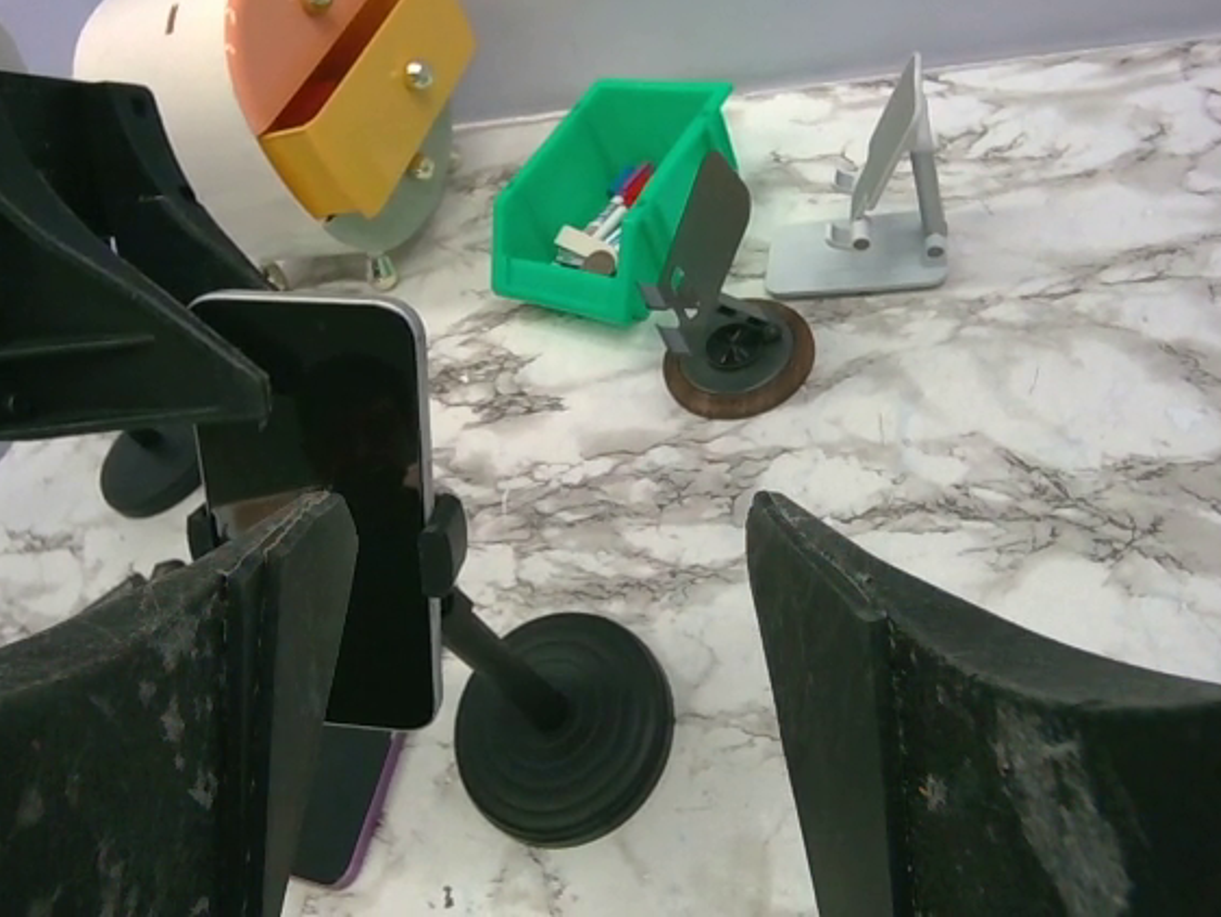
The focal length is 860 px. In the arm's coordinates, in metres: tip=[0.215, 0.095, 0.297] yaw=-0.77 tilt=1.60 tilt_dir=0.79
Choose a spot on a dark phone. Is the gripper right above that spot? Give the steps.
Dark phone: pixel (342, 361)
Spot straight below the gripper: (801, 882)
Offset right in the image ~ -0.074 m
Offset up in the image ~ 0.085 m
Image right, in the arm's axes = (cos(yaw), sin(yaw)) = (cos(-0.77), sin(-0.77)) = (0.718, -0.696)
Image up, in the arm's axes = (-sin(yaw), cos(yaw)) = (0.696, 0.718)
Move = offset right * image right + offset up * image up = -0.074 * (0.718, -0.696) + 0.085 * (0.696, 0.718) = (0.006, 0.113) m
Goal = tip + move = (0.215, 0.095) + (0.006, 0.113) = (0.221, 0.208) m
Distance to move = sqrt(0.006**2 + 0.113**2) = 0.113 m
Lined up (within 0.02 m)? 0.113 >= 0.02, so no
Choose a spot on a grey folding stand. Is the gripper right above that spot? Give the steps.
Grey folding stand: pixel (867, 253)
Spot straight below the gripper: (801, 882)
Offset right in the image ~ 0.106 m
Offset up in the image ~ 0.345 m
Image right, in the arm's axes = (cos(yaw), sin(yaw)) = (cos(-0.77), sin(-0.77)) = (0.718, -0.696)
Image up, in the arm's axes = (-sin(yaw), cos(yaw)) = (0.696, 0.718)
Move = offset right * image right + offset up * image up = 0.106 * (0.718, -0.696) + 0.345 * (0.696, 0.718) = (0.316, 0.174) m
Goal = tip + move = (0.215, 0.095) + (0.316, 0.174) = (0.531, 0.269) m
Distance to move = sqrt(0.316**2 + 0.174**2) = 0.361 m
Lined up (within 0.02 m)? 0.361 >= 0.02, so no
